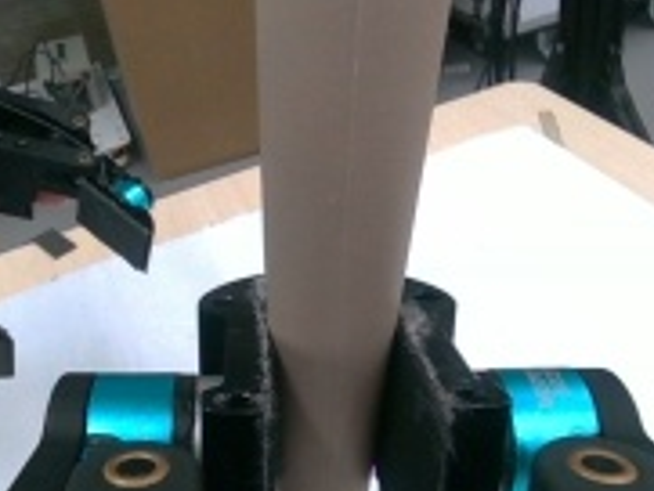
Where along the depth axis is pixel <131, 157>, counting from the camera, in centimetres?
Roughly 212.5 cm.
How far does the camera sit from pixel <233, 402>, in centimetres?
Its depth is about 8.1 cm.
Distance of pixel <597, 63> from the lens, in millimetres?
Estimated at 1421 mm.
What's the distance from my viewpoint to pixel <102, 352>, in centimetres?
Looks like 48.7 cm.
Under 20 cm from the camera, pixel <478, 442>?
Yes.
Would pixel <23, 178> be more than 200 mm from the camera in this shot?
Yes.
